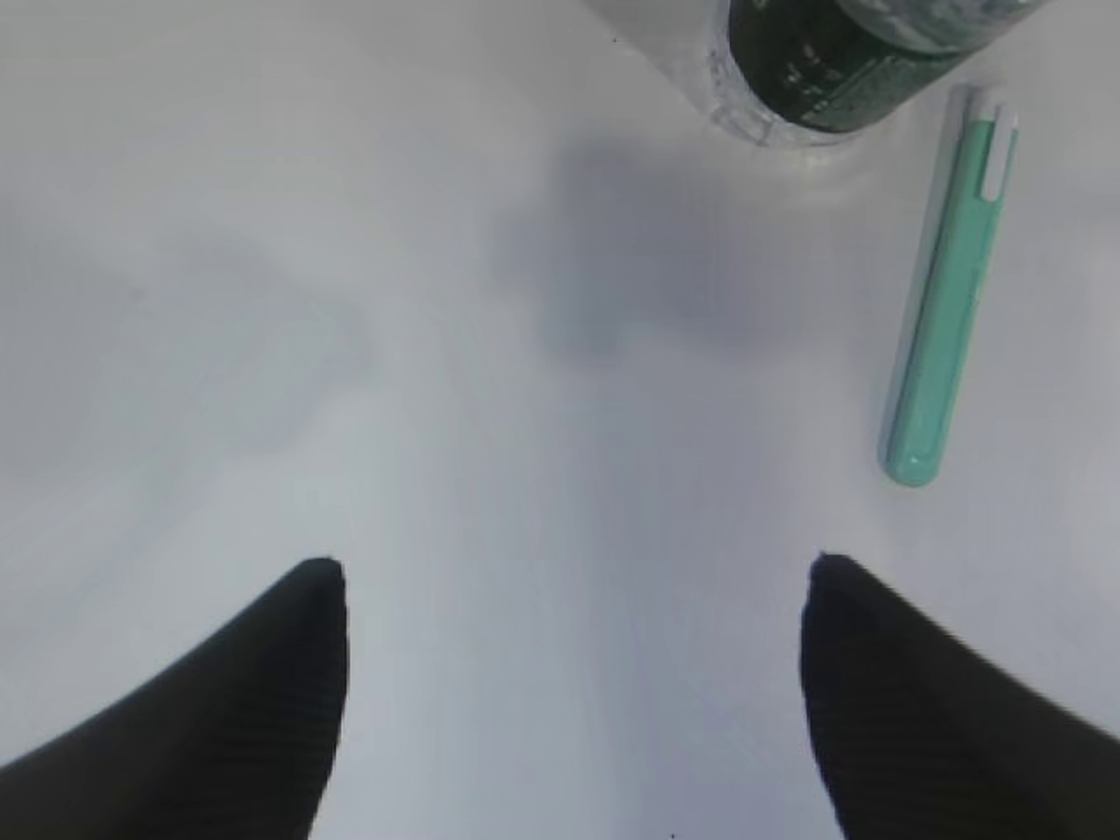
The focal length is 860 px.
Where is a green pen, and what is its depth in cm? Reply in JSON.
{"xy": [970, 223], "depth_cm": 26.9}
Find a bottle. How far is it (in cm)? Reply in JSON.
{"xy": [811, 70], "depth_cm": 21.5}
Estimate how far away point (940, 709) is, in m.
0.08
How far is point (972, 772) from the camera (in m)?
0.07
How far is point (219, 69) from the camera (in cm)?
25.3
